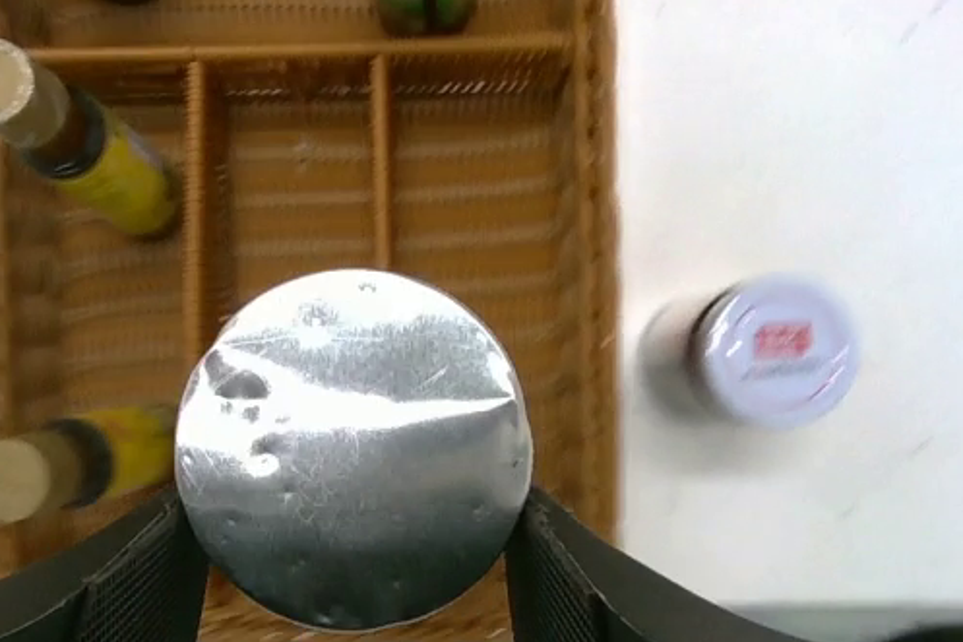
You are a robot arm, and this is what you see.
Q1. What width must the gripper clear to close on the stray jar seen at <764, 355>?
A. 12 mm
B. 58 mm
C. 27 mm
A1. B

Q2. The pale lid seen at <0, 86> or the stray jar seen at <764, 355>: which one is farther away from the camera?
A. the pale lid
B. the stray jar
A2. B

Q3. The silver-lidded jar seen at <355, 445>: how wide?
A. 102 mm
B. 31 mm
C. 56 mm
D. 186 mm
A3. C

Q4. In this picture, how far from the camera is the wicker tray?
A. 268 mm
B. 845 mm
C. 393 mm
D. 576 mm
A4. C

